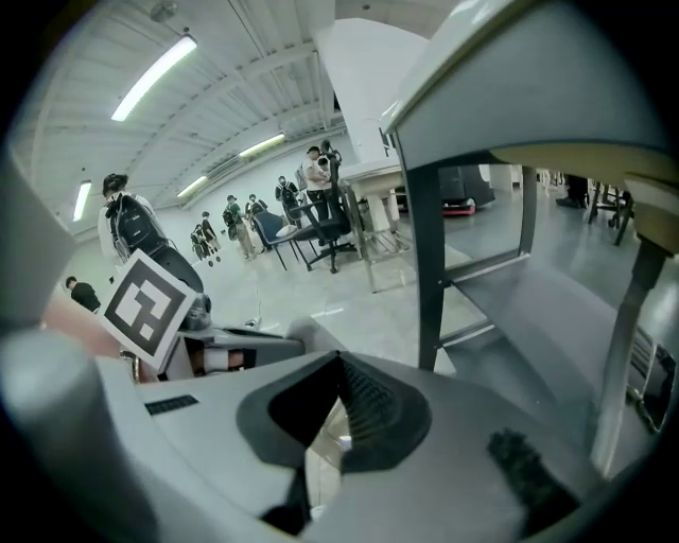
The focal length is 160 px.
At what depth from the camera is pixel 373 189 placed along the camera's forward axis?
0.851m

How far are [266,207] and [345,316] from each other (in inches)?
142.40

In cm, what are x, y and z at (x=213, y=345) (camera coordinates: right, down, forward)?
(-10.5, 5.8, 10.1)

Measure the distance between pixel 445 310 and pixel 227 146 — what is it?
475.0cm

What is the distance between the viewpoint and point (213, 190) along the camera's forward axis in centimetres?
328.9

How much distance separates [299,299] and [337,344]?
3.903 ft

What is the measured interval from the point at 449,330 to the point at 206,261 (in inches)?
114.86

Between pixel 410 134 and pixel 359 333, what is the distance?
2.725 feet

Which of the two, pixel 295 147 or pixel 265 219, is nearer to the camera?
pixel 265 219

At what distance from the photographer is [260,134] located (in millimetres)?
2598

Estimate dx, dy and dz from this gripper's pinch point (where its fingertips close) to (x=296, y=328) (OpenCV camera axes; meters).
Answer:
(-0.051, 0.015, 0.082)

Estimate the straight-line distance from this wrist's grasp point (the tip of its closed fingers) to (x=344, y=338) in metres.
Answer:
0.772

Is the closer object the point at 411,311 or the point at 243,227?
the point at 411,311

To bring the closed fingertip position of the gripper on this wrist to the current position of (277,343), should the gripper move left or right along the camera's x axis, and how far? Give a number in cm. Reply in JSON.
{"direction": "left", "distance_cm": 5.8}

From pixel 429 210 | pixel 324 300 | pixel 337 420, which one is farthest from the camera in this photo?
pixel 324 300

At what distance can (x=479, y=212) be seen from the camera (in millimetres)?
1036

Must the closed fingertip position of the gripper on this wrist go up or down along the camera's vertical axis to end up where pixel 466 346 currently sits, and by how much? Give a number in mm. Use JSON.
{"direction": "down", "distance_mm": 174}

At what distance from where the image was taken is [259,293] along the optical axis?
1.682 meters

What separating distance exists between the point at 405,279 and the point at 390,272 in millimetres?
169

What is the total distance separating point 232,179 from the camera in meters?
3.283

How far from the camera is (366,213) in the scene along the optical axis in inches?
94.34

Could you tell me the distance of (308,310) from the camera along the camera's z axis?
44.88 inches

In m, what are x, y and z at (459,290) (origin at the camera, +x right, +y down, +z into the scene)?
(0.254, 0.037, 0.302)

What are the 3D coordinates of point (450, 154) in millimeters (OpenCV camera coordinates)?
(108, -121, 121)

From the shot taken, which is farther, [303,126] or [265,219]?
[303,126]

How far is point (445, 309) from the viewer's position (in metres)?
0.758

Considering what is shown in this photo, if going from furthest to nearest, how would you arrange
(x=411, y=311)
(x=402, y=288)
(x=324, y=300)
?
(x=324, y=300) > (x=402, y=288) > (x=411, y=311)
